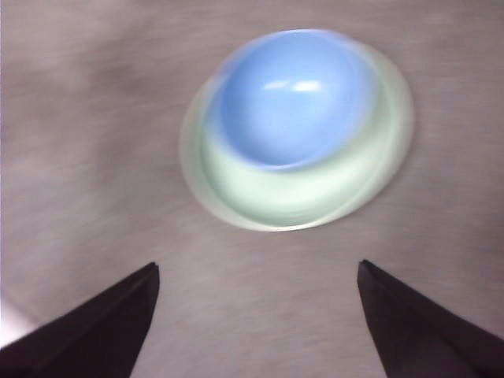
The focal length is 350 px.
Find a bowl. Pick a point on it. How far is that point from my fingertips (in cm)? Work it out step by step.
Where the fingertips would meet: at (261, 273), depth ≈ 12.3 cm
Bowl: at (291, 98), depth ≈ 36.9 cm
Ahead = object depth − fingertip depth = 36.9 − 12.3 = 24.6 cm
Right of the fingertips ≈ 3.4 cm
Down from the fingertips ≈ -12.3 cm
Total distance = √(ahead² + right² + down²) = √(24.6² + 3.4² + (-12.3)²) = 27.7 cm
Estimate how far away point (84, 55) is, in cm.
45.6
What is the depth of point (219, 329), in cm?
30.9
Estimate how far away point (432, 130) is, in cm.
32.7
